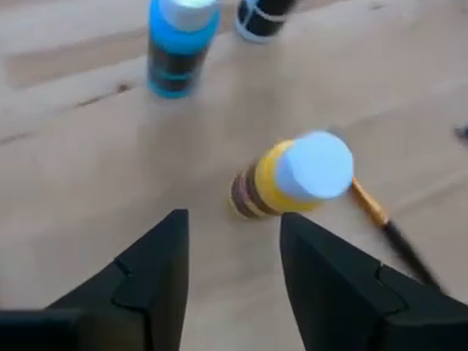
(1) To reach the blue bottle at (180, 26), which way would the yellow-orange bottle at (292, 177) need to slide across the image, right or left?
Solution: left
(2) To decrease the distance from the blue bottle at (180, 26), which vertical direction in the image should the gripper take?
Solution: up
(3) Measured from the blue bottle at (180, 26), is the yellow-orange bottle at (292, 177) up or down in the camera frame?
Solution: down
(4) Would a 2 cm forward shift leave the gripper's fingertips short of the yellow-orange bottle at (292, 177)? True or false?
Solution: True.
